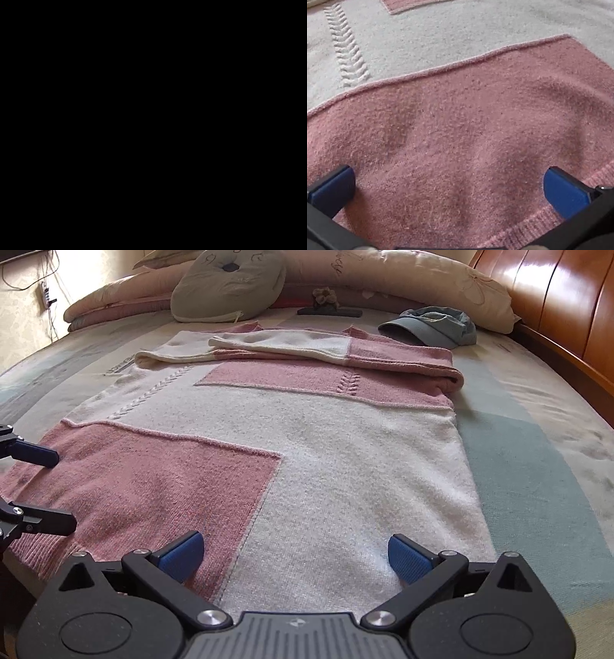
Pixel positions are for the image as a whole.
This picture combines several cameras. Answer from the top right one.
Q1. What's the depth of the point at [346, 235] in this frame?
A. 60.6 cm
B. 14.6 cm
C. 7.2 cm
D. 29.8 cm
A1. C

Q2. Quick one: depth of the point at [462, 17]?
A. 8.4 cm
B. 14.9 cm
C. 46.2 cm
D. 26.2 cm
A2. D

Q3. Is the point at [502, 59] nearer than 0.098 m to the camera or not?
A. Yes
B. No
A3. B

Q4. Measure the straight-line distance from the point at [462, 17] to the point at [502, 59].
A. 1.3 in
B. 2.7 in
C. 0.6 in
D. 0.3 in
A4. B

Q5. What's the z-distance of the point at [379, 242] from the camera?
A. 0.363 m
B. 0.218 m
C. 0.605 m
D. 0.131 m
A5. D

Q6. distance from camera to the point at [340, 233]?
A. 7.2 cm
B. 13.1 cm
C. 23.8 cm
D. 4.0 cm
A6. A

